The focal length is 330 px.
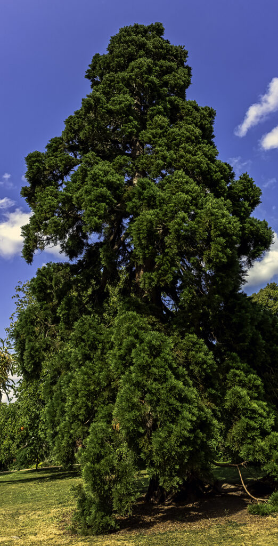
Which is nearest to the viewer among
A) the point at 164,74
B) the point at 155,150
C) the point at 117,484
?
the point at 117,484

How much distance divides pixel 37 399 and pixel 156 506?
12.9 metres

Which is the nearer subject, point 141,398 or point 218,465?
point 141,398

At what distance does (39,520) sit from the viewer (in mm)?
8062

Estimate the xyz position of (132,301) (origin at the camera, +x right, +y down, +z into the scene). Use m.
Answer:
(-0.16, 0.67, 7.82)

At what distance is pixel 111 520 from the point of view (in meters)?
6.11

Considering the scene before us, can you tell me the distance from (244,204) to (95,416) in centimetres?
698

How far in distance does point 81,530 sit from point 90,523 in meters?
0.27

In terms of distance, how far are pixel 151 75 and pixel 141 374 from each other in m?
9.38

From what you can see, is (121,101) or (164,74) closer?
(121,101)

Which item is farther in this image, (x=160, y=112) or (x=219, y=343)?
(x=160, y=112)

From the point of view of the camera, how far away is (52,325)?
8617mm

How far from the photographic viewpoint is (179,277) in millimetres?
8633

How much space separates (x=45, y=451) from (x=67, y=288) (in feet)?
48.6

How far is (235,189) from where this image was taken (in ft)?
32.9

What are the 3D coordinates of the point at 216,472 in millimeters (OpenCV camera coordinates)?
(3260, 8391, 13945)

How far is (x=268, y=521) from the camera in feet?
20.2

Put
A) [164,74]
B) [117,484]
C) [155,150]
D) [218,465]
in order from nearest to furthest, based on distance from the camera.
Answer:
[117,484], [218,465], [155,150], [164,74]

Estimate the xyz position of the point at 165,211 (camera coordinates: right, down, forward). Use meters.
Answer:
(0.58, -1.31, 7.10)

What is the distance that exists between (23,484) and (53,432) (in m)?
12.4

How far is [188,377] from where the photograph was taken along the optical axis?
6.65 metres

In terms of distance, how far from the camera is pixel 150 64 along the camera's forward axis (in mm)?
10680

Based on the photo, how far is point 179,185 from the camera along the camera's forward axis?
7629mm
